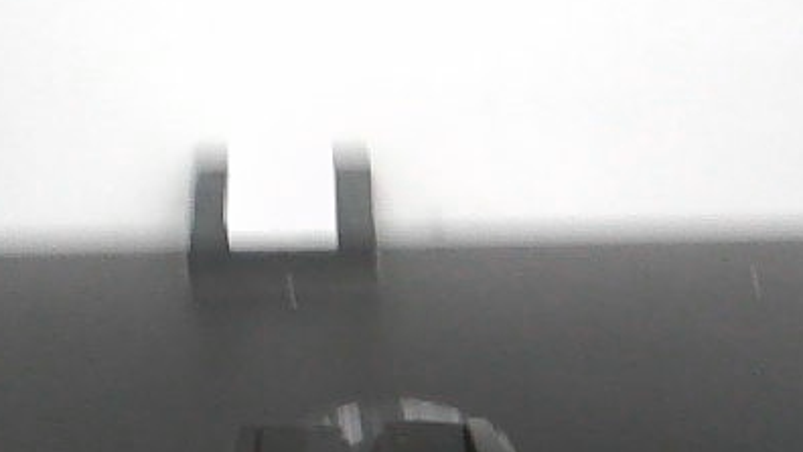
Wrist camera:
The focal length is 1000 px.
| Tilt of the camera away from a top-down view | 73° |
